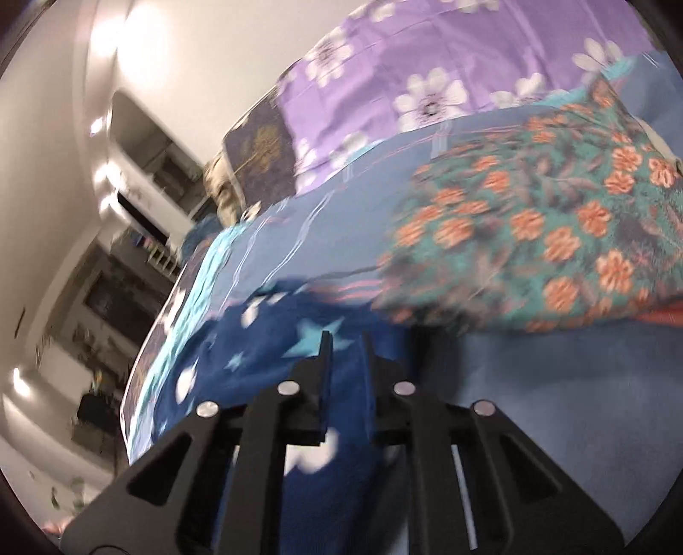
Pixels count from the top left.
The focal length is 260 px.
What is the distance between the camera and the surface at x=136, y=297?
395.7 cm
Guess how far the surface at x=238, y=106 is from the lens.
117.6 cm
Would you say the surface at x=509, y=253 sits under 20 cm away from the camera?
yes
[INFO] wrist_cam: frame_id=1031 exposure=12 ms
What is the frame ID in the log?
The frame ID is 1031.
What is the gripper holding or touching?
The gripper's jaws are open and don't appear to be gripping anything, with navy cloth just beyond them.
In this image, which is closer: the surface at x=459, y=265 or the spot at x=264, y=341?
the surface at x=459, y=265
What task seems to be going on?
Handling or folding cloth
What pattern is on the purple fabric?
White flowers
